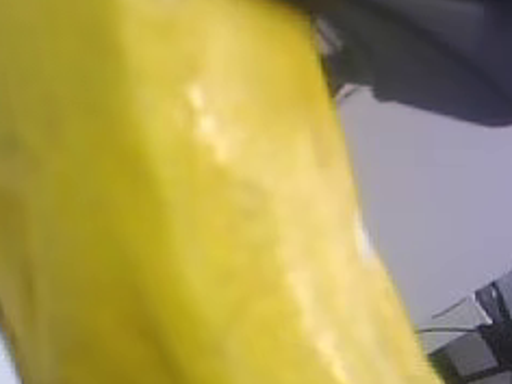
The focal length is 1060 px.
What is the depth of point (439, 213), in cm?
170.9
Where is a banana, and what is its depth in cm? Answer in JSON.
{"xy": [118, 116], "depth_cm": 8.8}
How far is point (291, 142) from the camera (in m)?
0.099
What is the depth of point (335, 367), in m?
0.099
